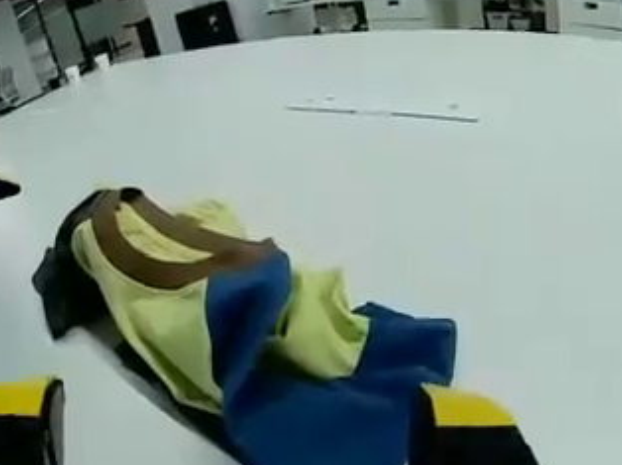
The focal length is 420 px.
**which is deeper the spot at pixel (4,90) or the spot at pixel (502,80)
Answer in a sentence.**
The spot at pixel (4,90) is farther.

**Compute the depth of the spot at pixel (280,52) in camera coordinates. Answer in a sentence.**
I'd estimate 1047 mm.

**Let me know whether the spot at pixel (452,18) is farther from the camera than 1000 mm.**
yes

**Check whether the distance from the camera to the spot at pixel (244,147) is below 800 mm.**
yes

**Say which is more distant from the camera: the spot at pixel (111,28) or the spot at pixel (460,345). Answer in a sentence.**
The spot at pixel (111,28) is further away.

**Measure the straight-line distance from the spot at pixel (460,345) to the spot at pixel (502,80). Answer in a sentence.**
That's roughly 517 mm.

